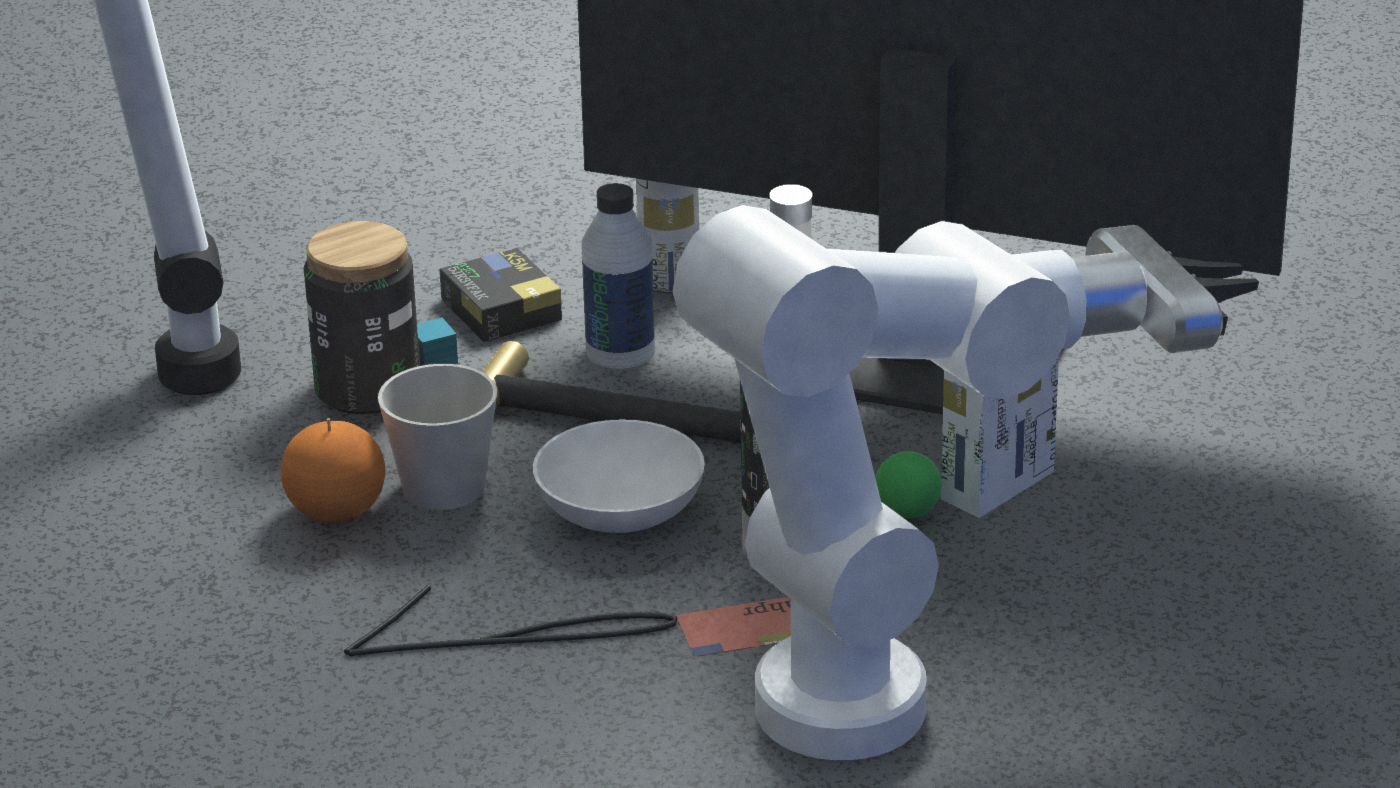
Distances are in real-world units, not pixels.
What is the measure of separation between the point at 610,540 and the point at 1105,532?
0.38 meters

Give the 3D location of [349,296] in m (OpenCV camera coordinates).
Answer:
(-0.278, -0.077, 2.656)

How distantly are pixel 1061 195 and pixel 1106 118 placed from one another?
8.0cm

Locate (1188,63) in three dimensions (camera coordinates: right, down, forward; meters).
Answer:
(0.373, -0.252, 2.562)

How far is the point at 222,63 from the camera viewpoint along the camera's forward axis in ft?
10.79

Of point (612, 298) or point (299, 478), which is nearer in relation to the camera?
point (299, 478)

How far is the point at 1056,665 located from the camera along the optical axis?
2407 mm

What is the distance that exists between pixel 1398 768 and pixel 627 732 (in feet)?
1.75

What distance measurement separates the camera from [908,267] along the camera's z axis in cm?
222.7

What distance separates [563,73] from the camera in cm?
325.4

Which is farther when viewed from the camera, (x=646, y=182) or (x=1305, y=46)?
(x=1305, y=46)

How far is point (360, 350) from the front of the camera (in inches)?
105.57

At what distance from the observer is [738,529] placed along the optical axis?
8.416ft

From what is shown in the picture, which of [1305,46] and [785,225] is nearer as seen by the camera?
[785,225]

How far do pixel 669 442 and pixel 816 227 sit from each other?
1.393 feet

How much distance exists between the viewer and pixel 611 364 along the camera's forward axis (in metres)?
2.77

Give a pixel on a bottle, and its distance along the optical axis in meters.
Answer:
(618, 282), 2.732 meters

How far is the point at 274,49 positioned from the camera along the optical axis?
331.2 cm

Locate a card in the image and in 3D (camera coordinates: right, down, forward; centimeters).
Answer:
[737,626], at (2.7, 17.0, 245.4)
